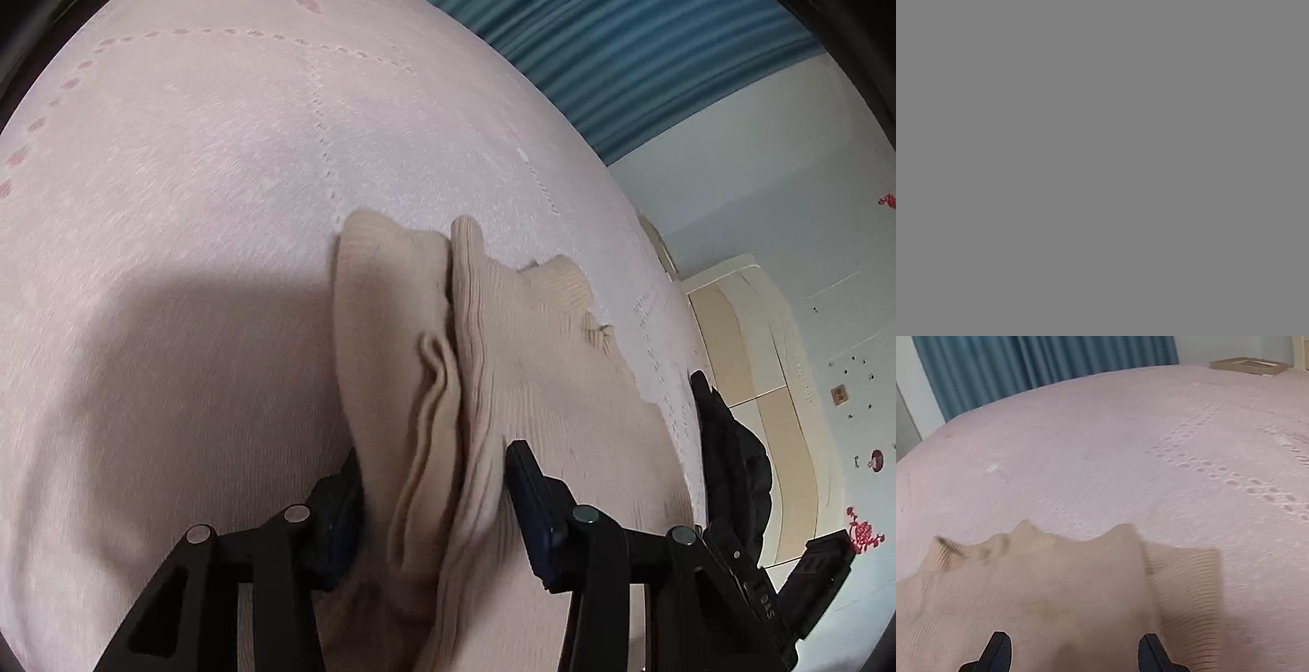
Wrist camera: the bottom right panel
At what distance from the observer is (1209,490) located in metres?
0.318

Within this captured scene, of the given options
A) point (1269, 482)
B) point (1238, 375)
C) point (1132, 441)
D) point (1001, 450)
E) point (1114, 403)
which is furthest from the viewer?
point (1238, 375)

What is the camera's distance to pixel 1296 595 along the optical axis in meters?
0.177

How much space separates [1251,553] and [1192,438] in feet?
0.919

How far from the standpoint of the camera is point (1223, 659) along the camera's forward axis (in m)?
0.150

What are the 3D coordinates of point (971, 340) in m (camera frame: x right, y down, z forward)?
(-0.916, -1.310, 1.734)

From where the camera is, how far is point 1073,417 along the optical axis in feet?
2.261

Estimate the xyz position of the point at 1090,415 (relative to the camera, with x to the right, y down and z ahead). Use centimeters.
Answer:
(-2.4, -21.5, 67.1)

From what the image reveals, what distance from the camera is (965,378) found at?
189.0cm

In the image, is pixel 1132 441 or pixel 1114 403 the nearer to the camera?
pixel 1132 441

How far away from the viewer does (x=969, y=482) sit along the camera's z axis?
1.610 feet

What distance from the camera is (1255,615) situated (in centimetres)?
17.2

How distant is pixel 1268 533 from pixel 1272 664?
13.6 centimetres

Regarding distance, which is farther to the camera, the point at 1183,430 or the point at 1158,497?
the point at 1183,430

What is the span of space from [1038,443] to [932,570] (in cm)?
37.7

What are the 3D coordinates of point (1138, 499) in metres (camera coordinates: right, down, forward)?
(0.040, -0.005, 0.322)

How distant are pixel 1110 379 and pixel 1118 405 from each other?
54.3 cm

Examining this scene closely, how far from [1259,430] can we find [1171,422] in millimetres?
173

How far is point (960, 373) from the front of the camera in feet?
6.116

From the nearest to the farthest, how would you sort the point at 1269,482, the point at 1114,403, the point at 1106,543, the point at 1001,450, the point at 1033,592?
the point at 1033,592 < the point at 1106,543 < the point at 1269,482 < the point at 1001,450 < the point at 1114,403

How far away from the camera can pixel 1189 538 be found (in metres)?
0.252

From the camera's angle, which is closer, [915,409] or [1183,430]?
[1183,430]

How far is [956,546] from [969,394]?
2105 mm
